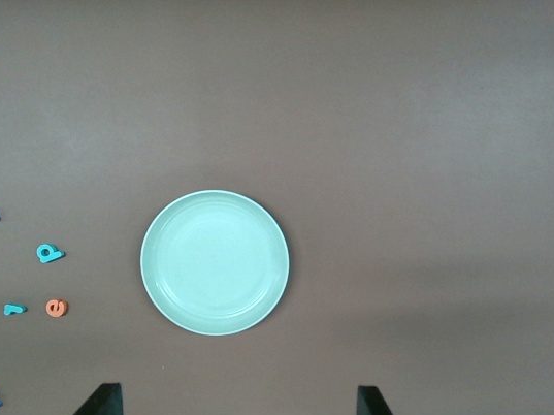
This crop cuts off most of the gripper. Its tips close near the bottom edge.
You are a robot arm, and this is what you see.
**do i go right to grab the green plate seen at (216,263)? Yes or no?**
No.

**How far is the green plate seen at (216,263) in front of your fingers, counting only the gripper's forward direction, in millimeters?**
Ignoring sideways offset, the green plate seen at (216,263) is ahead of the fingertips along the gripper's pointing direction by 396 millimeters.

